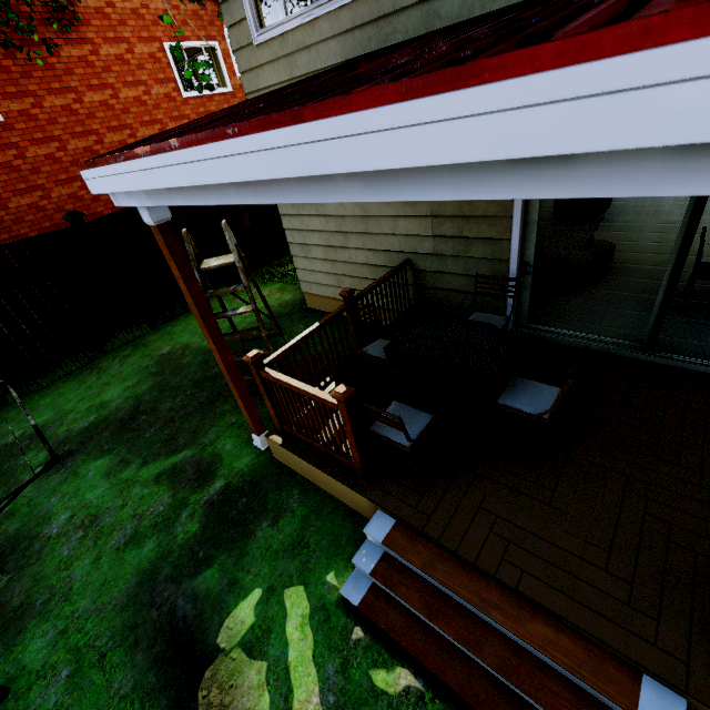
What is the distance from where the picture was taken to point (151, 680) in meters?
2.62

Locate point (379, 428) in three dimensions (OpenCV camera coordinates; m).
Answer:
(0.21, 0.63, 3.05)

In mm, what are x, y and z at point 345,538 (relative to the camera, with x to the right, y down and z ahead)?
(-86, 1671, 3230)

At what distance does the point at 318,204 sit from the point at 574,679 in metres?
5.85

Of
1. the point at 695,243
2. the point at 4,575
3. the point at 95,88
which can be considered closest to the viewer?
the point at 4,575

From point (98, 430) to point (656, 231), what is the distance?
990cm

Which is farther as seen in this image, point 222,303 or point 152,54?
point 152,54

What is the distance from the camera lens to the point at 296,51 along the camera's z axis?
14.7 feet

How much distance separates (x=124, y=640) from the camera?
2.87 metres

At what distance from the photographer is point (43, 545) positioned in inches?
148

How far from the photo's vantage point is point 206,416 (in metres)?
5.02

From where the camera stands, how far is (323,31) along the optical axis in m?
4.12

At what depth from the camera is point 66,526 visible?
391cm

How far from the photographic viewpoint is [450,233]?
14.7ft

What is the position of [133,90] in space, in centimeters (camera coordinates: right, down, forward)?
(-669, -800, 1073)

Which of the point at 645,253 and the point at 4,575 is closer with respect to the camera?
the point at 4,575

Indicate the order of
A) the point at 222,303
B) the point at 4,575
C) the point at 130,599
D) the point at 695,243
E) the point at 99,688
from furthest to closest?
the point at 695,243 > the point at 222,303 > the point at 4,575 > the point at 130,599 > the point at 99,688

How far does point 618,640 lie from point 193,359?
6.42 meters

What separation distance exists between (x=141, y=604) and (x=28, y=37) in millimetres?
13239

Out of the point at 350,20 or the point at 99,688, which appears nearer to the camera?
the point at 99,688

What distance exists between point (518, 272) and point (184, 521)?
15.3 feet

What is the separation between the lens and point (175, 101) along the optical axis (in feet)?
38.2

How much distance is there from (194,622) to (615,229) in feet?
28.8
